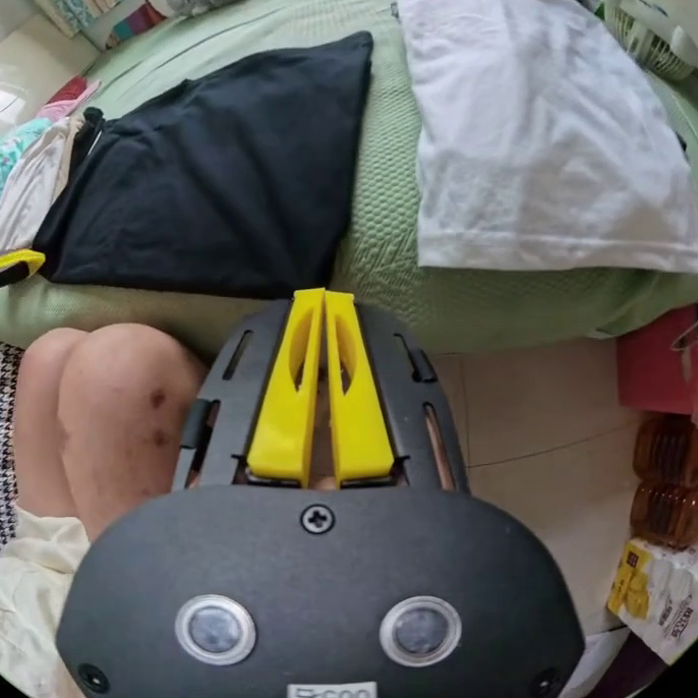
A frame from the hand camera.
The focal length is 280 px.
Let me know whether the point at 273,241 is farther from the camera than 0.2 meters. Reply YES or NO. YES.
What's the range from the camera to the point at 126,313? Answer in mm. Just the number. 300
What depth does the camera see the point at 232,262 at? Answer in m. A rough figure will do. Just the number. 0.25
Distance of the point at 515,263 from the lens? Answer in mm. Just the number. 179
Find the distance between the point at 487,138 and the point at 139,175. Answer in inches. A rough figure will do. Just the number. 19
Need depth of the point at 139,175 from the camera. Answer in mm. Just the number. 308
